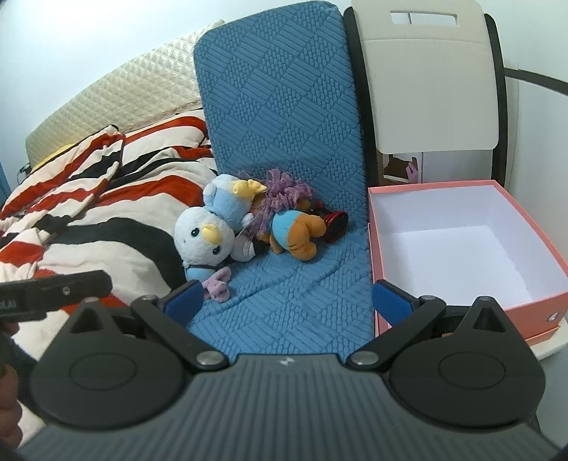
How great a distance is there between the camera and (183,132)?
32.87 inches

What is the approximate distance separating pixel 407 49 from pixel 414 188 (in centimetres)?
28.3

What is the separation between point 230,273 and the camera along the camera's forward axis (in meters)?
0.531

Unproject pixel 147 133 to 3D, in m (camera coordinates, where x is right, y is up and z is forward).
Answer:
(-0.550, 0.332, 0.896)

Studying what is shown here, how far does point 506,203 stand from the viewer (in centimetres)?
38.7

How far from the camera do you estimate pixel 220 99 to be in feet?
1.771

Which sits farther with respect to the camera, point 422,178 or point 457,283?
point 422,178

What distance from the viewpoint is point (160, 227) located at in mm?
508

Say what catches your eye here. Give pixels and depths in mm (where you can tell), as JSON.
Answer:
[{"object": "pink box", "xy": [525, 309]}, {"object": "beige panel", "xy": [426, 89], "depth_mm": 410}]

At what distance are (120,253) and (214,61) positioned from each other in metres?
0.452

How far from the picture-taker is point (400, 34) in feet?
1.217

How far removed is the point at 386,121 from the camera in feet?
1.506

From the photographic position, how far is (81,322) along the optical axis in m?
0.064

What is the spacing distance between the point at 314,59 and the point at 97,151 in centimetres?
97.2

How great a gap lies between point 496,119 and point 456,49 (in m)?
0.171

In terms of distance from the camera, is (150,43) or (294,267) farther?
(150,43)

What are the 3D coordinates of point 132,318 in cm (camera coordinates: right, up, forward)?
(-5.4, -3.6, 7.6)

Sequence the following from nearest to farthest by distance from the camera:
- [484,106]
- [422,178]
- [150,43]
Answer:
[484,106], [150,43], [422,178]
